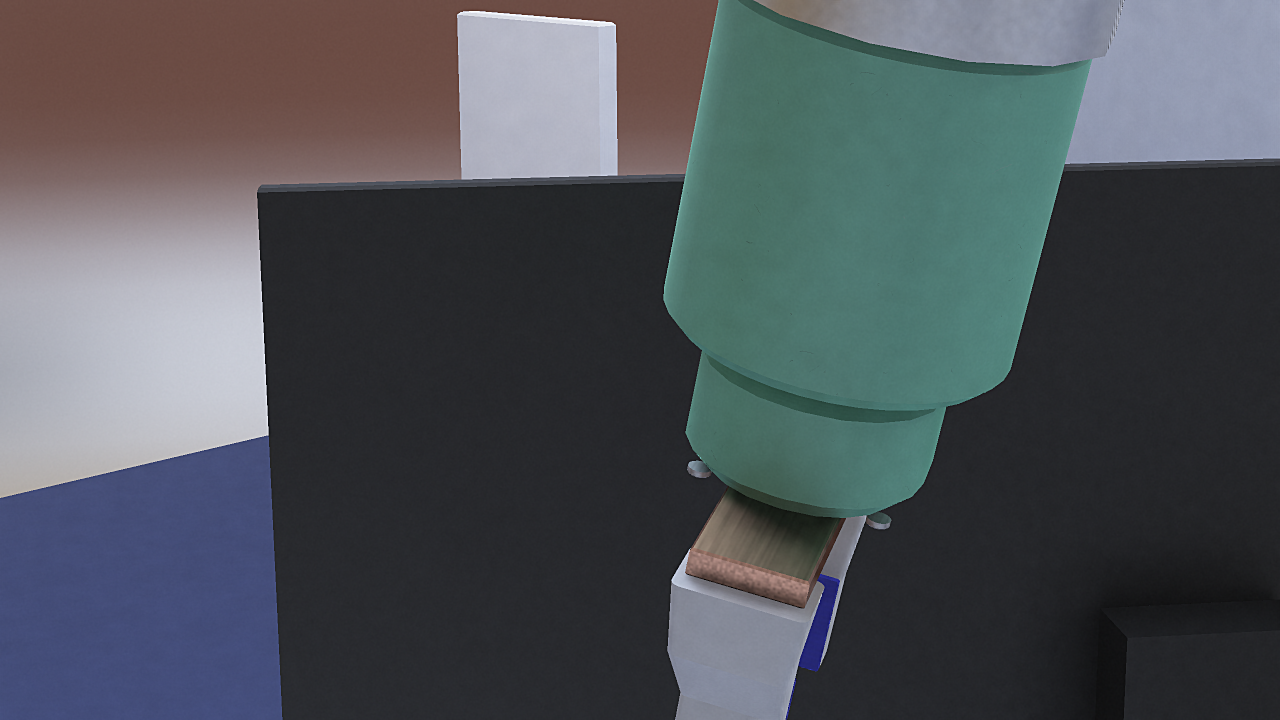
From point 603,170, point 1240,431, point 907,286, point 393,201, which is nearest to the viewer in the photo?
point 907,286

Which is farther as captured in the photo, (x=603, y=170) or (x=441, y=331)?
(x=603, y=170)

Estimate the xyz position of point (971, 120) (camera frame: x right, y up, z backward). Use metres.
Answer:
(0.059, 0.043, -0.402)

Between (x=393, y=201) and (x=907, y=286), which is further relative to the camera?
(x=393, y=201)

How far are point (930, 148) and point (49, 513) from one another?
14.961ft

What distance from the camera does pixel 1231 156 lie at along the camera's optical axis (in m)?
4.402

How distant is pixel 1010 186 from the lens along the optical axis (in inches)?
16.24

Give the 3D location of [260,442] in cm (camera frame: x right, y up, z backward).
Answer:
(-88.9, -19.3, -528.8)

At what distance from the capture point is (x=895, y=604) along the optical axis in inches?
25.90

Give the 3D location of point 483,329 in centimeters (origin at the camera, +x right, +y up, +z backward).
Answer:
(-4.3, 0.8, -62.5)

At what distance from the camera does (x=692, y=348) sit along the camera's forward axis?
63.3 centimetres

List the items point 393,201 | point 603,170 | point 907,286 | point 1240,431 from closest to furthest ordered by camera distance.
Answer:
1. point 907,286
2. point 393,201
3. point 1240,431
4. point 603,170

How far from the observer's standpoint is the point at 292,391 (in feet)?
2.042

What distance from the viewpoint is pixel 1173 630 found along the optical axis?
0.645 meters

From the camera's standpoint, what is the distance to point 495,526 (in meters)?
0.638

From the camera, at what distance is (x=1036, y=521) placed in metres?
0.657

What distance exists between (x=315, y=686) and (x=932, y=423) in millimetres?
261

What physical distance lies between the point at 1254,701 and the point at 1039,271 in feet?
0.456

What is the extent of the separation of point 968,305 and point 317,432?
0.257 metres

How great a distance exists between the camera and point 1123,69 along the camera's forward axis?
4613mm

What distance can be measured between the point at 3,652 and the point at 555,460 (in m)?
3.539

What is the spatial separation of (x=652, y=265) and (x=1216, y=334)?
16.5 centimetres

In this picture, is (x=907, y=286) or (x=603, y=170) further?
(x=603, y=170)
